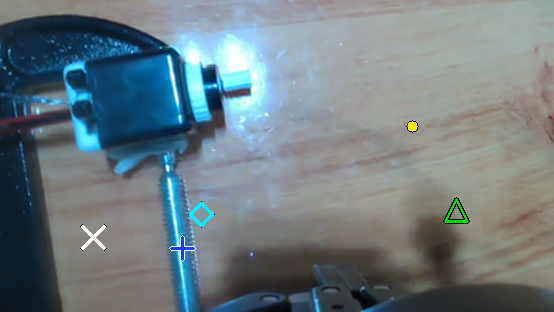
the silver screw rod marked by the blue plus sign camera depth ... 14.1 inches
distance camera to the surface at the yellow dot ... 14.8 inches
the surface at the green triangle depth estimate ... 14.9 inches
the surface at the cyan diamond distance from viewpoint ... 14.4 inches
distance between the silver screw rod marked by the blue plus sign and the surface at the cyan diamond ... 1.0 inches
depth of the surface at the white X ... 14.2 inches
